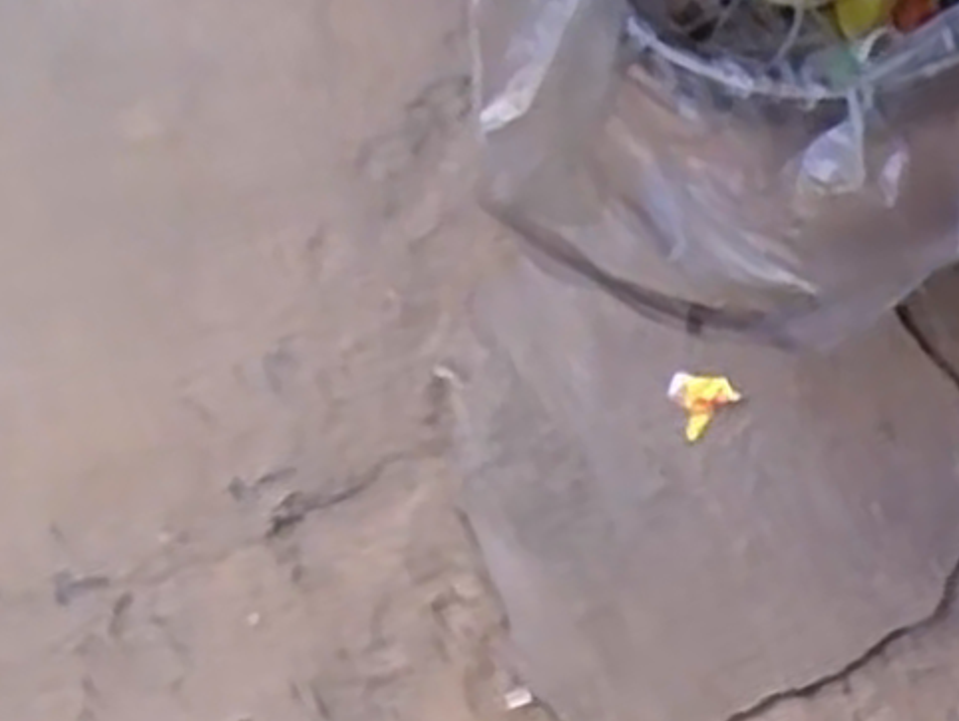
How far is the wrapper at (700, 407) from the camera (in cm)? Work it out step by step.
Edge pixels: (685, 438), (738, 389)
Physical span ≈ 5.3 cm
Span in pixels = √((738 − 685)² + (438 − 389)²) = 72 px
Focal length ≈ 1590 px
Distance = focal length × physical span ÷ span in pixels = 1590 × 5.3 ÷ 72 = 117.0 cm
